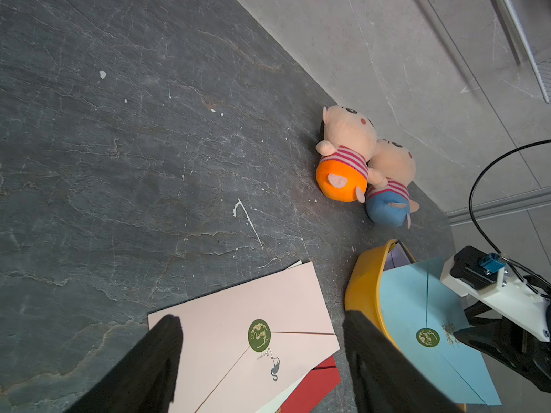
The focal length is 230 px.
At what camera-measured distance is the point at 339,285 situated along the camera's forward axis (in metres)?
0.38

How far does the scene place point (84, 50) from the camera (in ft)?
0.77

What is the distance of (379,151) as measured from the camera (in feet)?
1.54

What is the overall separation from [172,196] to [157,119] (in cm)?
9.2

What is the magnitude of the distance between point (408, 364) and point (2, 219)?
0.27m

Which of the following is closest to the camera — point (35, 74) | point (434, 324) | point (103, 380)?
point (103, 380)

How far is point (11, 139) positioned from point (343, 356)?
43.4 centimetres

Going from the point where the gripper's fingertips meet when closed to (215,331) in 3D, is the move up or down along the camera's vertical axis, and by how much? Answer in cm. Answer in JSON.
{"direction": "down", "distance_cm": 7.3}

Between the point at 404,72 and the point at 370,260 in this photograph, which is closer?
the point at 370,260

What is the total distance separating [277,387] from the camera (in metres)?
0.26

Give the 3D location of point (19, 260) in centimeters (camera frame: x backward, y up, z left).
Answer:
(-16.5, -3.8, 19.4)

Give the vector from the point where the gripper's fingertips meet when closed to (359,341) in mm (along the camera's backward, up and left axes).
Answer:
(11, 2, -35)

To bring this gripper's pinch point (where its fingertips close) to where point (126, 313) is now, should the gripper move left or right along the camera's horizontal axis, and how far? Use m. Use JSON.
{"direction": "left", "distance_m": 0.125}

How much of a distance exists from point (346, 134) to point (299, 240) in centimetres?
19.1

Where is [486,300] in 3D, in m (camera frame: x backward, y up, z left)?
(-0.270, -0.095, -0.229)

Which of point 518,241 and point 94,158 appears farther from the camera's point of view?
point 518,241

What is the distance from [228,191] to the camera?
300mm

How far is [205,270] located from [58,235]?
0.13m

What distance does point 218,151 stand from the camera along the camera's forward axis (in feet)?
1.01

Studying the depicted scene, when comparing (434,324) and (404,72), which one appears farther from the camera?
(404,72)

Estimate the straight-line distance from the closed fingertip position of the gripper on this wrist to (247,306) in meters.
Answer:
0.18

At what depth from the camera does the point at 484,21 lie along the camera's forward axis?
442 mm

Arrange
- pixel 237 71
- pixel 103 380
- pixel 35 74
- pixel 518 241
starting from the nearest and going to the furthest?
pixel 103 380
pixel 35 74
pixel 237 71
pixel 518 241

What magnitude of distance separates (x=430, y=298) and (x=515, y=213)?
2.224 feet

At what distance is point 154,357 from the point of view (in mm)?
73

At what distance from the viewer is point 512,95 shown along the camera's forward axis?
0.53 metres

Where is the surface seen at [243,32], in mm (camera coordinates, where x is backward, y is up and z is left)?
(-425, 311, 60)
